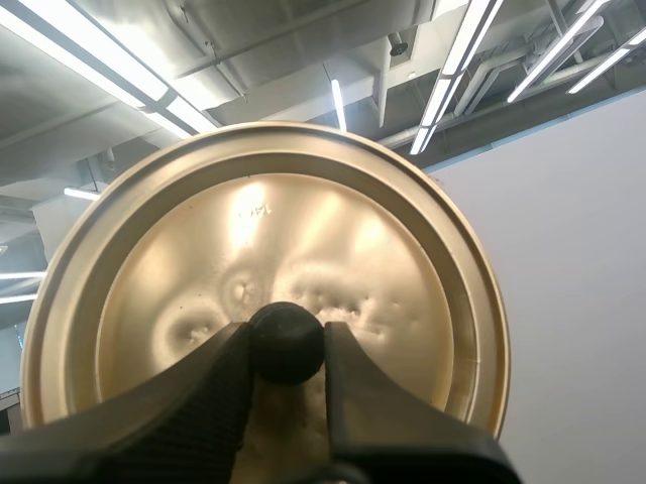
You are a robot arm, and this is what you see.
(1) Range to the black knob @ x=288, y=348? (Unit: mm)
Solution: 121 mm
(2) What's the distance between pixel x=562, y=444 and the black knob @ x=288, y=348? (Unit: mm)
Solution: 555 mm
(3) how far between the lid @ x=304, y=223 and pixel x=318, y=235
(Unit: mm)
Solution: 7 mm
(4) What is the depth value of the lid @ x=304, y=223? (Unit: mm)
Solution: 152 mm
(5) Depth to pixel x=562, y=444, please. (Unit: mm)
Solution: 511 mm
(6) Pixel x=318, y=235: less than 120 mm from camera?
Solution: no
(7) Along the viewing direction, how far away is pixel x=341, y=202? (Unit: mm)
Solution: 155 mm
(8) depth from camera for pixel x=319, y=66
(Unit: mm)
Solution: 3020 mm
